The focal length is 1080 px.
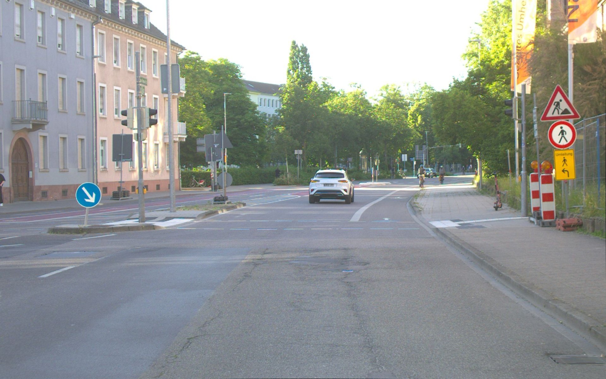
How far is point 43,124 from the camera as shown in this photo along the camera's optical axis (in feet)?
189

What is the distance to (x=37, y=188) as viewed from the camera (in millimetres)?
57892

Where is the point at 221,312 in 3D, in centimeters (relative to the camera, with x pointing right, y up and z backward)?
(-85, -134, -1144)

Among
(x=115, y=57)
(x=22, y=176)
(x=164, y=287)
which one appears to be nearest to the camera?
(x=164, y=287)

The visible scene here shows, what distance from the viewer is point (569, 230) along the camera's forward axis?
869 inches

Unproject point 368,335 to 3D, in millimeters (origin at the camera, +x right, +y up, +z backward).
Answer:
(628, -1384, -10045)

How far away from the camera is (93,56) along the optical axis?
65765mm

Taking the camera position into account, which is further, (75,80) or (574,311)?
(75,80)

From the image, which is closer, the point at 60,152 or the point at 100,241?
the point at 100,241

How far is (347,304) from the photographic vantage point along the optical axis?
12.3 meters

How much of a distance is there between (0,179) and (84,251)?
114 ft

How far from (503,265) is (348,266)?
2.56 meters

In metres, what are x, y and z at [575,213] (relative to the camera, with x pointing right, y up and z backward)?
(6.13, -0.62, -24.13)

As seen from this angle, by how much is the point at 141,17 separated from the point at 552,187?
56.7m

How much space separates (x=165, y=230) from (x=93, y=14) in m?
42.6

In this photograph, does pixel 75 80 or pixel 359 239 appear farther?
pixel 75 80

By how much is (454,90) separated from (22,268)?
3786 centimetres

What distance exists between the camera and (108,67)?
2695 inches

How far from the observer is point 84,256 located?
733 inches

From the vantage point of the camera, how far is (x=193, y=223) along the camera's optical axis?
28.7m

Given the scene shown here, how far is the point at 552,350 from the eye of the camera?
9.37m

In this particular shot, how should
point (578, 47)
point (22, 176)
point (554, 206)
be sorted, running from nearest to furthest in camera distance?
point (554, 206) → point (578, 47) → point (22, 176)

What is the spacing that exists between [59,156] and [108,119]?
844 centimetres
